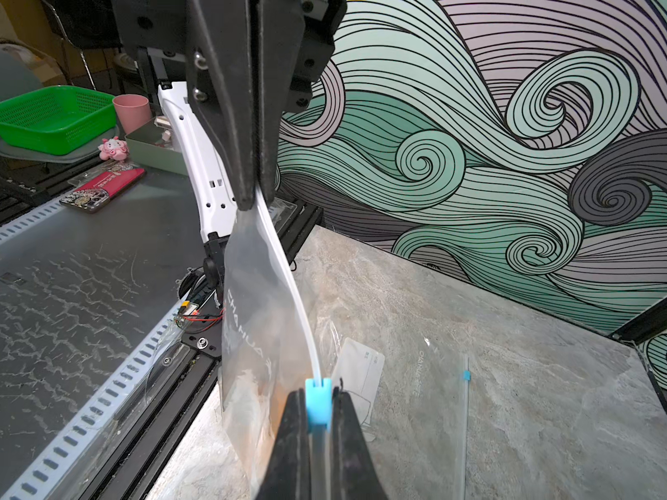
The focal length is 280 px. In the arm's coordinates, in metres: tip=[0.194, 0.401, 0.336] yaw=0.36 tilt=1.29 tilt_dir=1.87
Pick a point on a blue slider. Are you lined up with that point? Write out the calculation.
Blue slider: pixel (317, 402)
Spot straight below the gripper: (326, 407)
Gap right in the picture ≈ -0.004 m
Gap up in the picture ≈ 0.000 m
Picture right, in the arm's axes = (cos(yaw), sin(yaw)) = (cos(0.36), sin(0.36)) = (0.936, 0.352)
Picture up, in the arm's axes = (-sin(yaw), cos(yaw)) = (-0.352, 0.936)
Move = gap right * picture right + gap up * picture up = -0.004 * (0.936, 0.352) + 0.000 * (-0.352, 0.936) = (-0.004, -0.001) m
Goal = tip + move = (0.194, 0.401) + (-0.004, -0.001) = (0.190, 0.400) m
Length of the move = sqrt((-0.004)^2 + (-0.001)^2) = 0.004 m
Lined up (within 0.02 m)? 0.004 < 0.02, so yes
